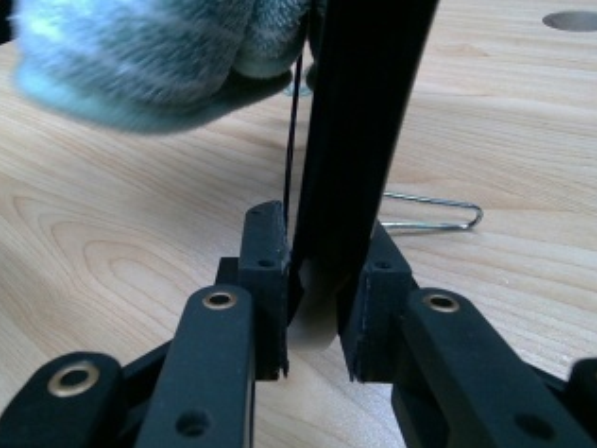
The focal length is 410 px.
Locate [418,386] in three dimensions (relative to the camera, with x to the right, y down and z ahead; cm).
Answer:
(2.0, 2.7, 7.0)

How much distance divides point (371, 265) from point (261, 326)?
0.02 meters

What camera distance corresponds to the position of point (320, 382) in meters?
0.14

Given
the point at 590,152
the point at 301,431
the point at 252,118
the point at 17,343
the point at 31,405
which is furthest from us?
the point at 252,118

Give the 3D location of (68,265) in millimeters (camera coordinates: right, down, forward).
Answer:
(-109, 20, 189)

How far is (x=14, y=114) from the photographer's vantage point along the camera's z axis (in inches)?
12.51

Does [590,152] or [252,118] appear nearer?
[590,152]

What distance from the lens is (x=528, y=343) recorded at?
0.14m

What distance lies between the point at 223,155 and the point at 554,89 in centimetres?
21.1

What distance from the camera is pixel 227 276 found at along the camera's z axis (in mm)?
87

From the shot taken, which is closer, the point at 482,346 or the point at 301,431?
the point at 482,346

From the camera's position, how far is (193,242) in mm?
193

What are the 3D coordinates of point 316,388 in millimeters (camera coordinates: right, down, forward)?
(6, 55, 138)

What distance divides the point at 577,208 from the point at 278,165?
0.14 meters

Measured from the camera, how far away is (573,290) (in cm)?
15.9

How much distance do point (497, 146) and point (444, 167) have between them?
0.04 meters

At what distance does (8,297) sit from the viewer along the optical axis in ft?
0.58

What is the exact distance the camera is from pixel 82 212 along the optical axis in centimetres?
21.7

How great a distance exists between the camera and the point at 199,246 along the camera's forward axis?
0.19 meters

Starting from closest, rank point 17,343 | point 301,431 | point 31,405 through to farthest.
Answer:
point 31,405 → point 301,431 → point 17,343

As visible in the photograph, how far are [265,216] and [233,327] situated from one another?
3.8 centimetres

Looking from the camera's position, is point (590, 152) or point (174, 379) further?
point (590, 152)
